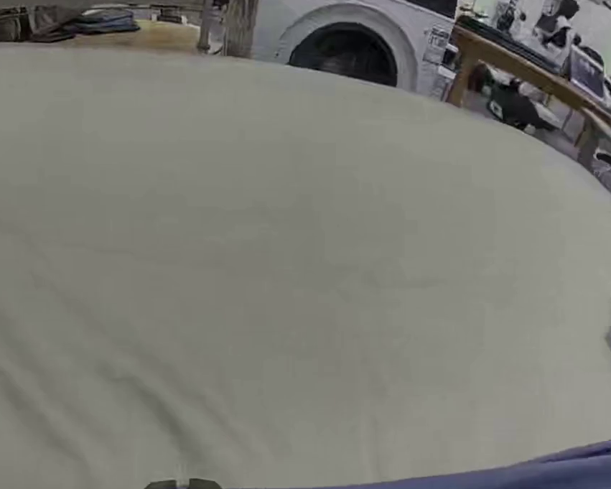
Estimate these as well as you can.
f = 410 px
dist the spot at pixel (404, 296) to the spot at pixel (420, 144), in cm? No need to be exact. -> About 37 cm
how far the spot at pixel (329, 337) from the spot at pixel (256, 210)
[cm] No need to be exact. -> About 13 cm
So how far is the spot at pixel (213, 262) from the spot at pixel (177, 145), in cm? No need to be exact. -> About 18 cm
